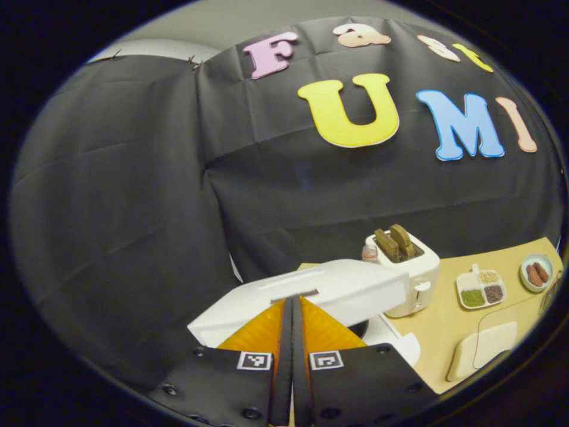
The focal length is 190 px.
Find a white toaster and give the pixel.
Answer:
[408,267]

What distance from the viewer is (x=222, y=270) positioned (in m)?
0.93

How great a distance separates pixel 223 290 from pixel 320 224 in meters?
0.64

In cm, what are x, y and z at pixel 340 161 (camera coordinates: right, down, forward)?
(21.0, -22.3, 66.7)

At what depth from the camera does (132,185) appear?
569mm

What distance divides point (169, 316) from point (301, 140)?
1.01 meters

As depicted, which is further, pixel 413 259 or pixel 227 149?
pixel 227 149

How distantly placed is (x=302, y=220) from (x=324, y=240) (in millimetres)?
138

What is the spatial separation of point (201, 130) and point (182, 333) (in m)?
1.21

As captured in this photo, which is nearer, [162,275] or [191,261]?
[162,275]

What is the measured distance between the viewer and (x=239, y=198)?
92.4 cm

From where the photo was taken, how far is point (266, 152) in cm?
78.6

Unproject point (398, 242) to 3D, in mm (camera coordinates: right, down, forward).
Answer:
(308, 87, 439)

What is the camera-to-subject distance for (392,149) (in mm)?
568

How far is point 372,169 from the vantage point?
62.8 cm

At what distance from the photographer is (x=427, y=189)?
55.5 cm

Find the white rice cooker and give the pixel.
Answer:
(337, 287)

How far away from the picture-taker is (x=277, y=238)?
0.91 m

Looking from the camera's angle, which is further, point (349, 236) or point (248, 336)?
point (349, 236)
